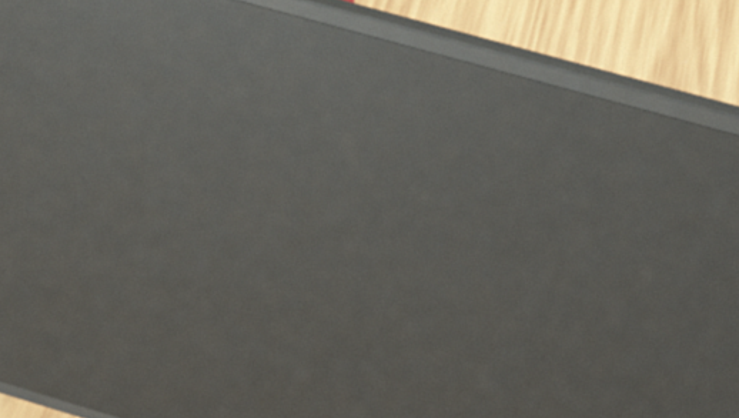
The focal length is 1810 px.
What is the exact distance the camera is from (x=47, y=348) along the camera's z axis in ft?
3.187

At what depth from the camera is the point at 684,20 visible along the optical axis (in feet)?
4.937

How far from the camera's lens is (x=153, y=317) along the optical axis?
3.033 ft

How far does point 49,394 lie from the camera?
3.278 ft

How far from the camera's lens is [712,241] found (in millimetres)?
767

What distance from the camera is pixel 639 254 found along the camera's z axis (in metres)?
0.785

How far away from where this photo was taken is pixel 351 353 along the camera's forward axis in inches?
35.16

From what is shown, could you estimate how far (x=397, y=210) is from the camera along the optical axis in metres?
0.816

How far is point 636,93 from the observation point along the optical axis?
2.386ft
